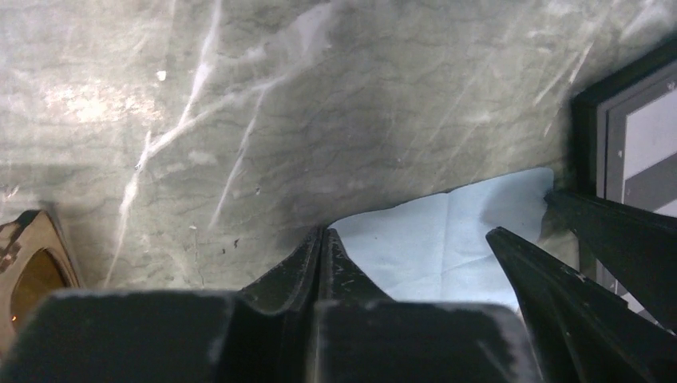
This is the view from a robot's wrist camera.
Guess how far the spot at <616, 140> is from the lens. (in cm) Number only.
13.9

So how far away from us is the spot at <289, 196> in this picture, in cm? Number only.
13.7

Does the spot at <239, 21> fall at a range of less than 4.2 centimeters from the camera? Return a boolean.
false

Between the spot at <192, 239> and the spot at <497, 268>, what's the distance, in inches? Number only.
6.5

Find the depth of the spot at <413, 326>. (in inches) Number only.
1.3

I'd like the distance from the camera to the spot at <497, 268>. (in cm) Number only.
19.9

